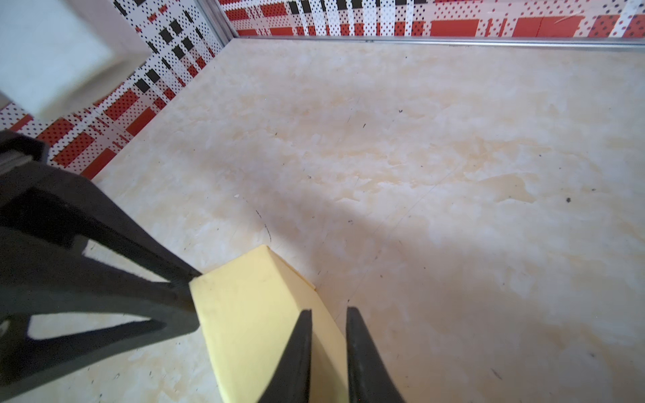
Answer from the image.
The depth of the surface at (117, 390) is 8 in.
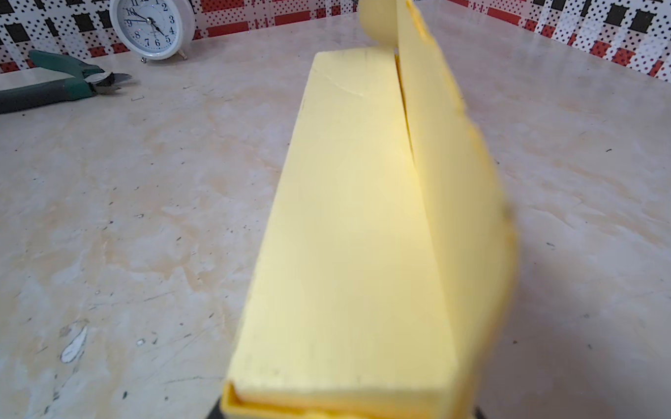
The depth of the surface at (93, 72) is 14 in.
